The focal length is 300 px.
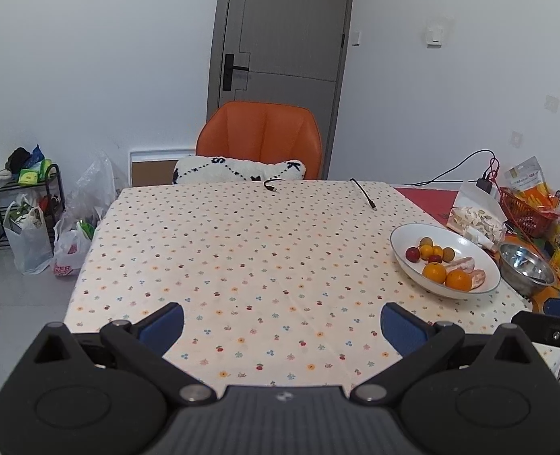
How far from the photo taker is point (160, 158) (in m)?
1.700

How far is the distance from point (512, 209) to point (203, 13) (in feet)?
6.035

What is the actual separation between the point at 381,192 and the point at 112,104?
5.304 ft

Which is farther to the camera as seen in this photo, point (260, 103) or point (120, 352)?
point (260, 103)

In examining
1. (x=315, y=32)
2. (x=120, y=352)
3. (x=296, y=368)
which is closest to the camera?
(x=120, y=352)

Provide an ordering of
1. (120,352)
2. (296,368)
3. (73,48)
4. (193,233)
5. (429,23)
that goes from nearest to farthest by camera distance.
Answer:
1. (120,352)
2. (296,368)
3. (193,233)
4. (429,23)
5. (73,48)

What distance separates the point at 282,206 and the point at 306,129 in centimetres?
56.9

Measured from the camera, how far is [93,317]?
11.61 inches

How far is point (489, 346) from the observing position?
69 millimetres

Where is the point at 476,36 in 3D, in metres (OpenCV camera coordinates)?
(0.796, -0.785, 0.835)

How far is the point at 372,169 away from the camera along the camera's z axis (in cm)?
167.6

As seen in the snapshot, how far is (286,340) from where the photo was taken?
314 mm

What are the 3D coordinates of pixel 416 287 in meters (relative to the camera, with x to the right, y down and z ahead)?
(0.208, 0.090, 0.418)

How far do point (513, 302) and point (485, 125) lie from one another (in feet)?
2.754

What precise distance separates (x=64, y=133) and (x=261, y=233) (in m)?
1.735

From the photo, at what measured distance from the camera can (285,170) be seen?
1051mm

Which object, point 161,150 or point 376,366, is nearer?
point 376,366

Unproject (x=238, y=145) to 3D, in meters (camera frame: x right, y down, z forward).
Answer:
(-0.162, -0.319, 1.138)

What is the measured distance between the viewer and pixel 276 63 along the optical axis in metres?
1.701

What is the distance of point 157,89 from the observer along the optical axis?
156.5cm

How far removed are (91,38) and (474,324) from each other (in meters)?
2.095

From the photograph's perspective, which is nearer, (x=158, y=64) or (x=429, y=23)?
(x=429, y=23)

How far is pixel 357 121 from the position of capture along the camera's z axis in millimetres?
1763
